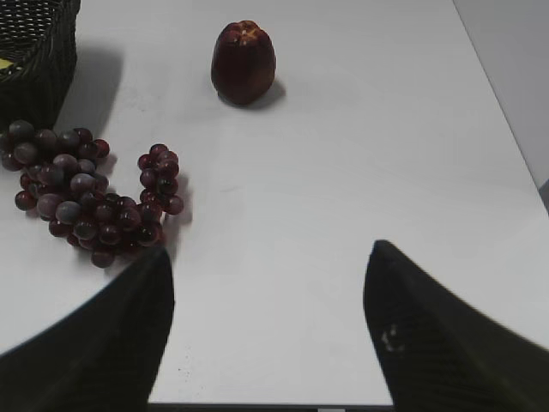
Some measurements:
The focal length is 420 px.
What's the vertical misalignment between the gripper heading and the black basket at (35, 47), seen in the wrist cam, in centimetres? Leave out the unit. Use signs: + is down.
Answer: -3.2
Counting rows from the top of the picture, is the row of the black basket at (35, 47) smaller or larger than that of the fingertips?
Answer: smaller
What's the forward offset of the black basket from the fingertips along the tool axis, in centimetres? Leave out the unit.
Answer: 30.4
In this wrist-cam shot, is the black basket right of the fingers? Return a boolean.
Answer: false
